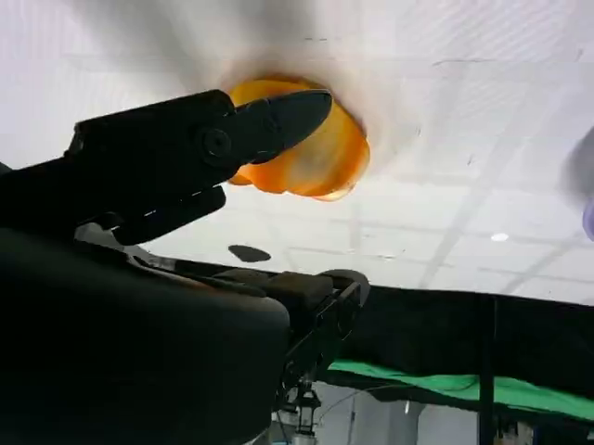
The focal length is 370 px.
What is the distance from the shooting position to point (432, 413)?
128.8 cm

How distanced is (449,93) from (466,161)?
0.207 ft

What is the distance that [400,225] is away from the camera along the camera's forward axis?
1.089 feet

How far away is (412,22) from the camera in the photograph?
0.494 ft

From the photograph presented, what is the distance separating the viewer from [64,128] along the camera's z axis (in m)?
0.281

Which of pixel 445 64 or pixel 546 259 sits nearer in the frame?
pixel 445 64

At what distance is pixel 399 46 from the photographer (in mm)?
163

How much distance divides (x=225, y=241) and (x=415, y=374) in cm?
50.2

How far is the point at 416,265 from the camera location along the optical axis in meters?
0.417

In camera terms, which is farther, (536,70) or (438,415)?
(438,415)

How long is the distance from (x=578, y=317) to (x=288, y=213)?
684 millimetres

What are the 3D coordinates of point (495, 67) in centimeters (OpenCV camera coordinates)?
(8.8, -7.1, 16.1)

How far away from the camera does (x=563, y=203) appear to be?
9.73 inches

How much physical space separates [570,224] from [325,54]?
0.230 m

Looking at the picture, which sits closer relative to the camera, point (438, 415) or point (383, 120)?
point (383, 120)

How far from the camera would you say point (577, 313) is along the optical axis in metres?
0.703

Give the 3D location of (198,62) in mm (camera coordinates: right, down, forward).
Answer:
(-54, -89, 196)

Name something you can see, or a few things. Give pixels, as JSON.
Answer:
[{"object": "bread", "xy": [320, 158]}]
